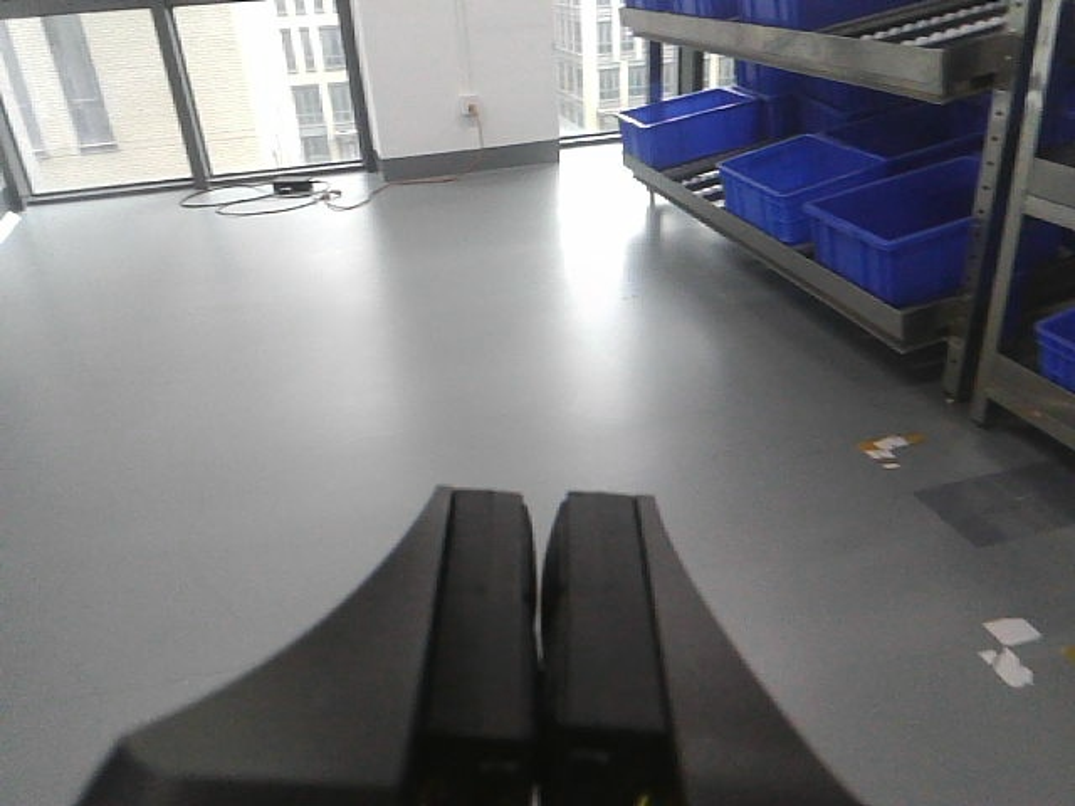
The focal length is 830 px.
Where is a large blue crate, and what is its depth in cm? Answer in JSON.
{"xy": [1054, 331], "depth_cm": 151.7}
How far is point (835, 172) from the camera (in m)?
2.343
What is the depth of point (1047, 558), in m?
1.375
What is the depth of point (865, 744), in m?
1.092
